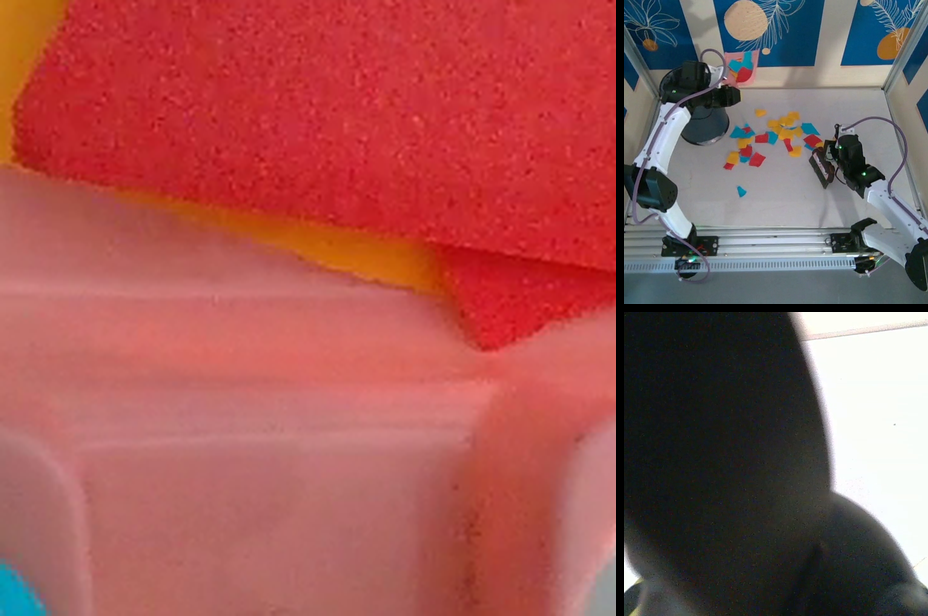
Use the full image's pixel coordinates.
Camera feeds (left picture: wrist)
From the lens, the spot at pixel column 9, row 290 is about 81 millimeters away.
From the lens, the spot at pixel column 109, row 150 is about 80 millimeters away.
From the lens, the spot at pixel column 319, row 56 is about 80 millimeters away.
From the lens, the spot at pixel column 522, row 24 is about 82 millimeters away.
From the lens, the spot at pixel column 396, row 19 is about 81 millimeters away.
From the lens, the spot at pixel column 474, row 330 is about 78 millimeters away.
